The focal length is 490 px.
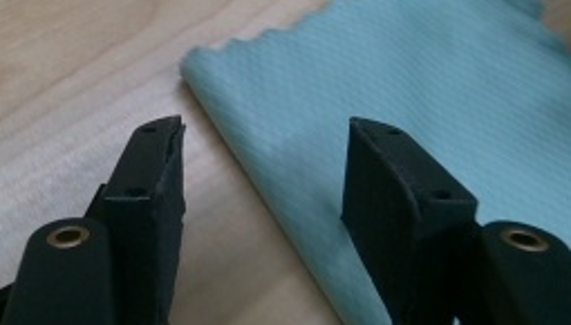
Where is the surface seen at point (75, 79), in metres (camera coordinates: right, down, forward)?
(-0.055, -0.022, 0.119)

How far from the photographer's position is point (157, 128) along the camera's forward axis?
90 millimetres

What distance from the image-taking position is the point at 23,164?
0.11 m

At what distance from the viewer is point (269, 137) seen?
109 millimetres

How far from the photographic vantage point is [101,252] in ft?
0.21

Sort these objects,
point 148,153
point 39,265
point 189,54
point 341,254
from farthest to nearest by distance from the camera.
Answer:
point 189,54, point 341,254, point 148,153, point 39,265

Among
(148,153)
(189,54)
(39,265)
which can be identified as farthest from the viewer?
(189,54)

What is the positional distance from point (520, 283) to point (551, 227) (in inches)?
2.86

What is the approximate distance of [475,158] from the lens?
0.434ft

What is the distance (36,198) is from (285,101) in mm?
63

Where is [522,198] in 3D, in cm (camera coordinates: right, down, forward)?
(5.8, 0.8, 13.0)

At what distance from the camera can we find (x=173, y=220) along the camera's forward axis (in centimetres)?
8.3

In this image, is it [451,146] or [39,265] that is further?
[451,146]

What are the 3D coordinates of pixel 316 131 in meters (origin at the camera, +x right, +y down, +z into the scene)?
(0.007, -0.008, 0.116)

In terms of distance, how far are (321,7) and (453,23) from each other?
4.4 centimetres

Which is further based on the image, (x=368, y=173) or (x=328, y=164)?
(x=328, y=164)

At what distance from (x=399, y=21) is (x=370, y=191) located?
82 millimetres

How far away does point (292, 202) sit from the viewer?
0.344 feet

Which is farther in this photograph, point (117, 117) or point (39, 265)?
point (117, 117)

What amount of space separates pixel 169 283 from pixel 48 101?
0.06 meters

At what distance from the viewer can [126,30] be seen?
0.13 m

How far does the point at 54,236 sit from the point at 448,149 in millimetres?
99

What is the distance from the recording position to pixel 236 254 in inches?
4.55
